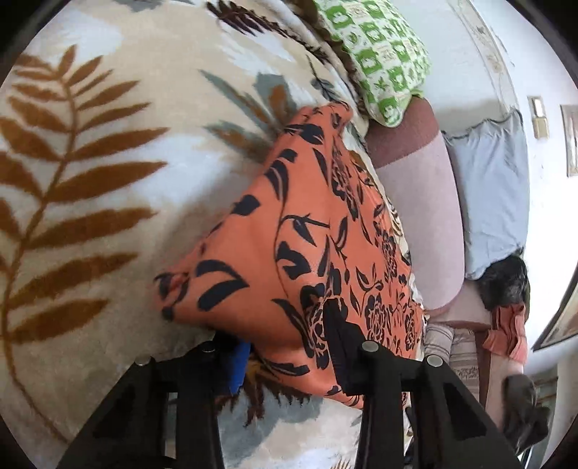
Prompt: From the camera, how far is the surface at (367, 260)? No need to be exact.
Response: 0.21m

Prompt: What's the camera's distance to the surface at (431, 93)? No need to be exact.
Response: 0.48m

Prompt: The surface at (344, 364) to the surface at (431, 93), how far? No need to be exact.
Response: 0.82m

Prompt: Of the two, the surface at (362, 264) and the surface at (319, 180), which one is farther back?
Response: The surface at (362, 264)

